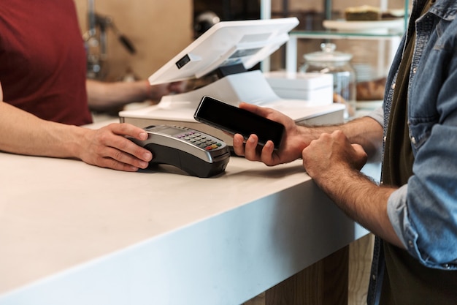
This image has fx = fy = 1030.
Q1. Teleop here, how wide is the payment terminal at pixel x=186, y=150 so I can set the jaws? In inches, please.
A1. 2.7 inches

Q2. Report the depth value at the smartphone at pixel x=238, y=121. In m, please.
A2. 1.766 metres

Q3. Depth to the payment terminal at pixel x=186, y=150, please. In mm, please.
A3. 1730 millimetres

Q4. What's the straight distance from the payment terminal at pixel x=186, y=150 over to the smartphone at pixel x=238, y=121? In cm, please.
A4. 10.7 centimetres

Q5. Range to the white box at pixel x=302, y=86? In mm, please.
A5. 2109 millimetres

